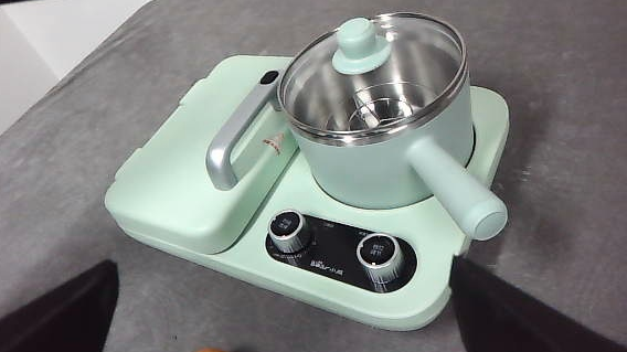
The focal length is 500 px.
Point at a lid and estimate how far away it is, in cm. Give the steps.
Position in the image: (381, 74)
Endpoints: (285, 112), (462, 42)
Apparent size = √((462 − 285)² + (112 − 42)²) = 190 px
Actual size ≈ 15.3 cm
Depth = focal length × actual size ÷ apparent size = 500 × 15.3 ÷ 190 = 40.3 cm
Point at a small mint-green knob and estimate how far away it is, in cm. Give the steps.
Position in the image: (364, 51)
Endpoints: (361, 18), (361, 73)
Apparent size = 73 − 18 = 55 px
Actual size ≈ 4.2 cm
Depth = focal length × actual size ÷ apparent size = 500 × 4.2 ÷ 55 = 38.2 cm
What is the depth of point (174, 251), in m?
0.488
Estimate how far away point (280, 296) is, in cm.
46.4
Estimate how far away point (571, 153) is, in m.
0.463
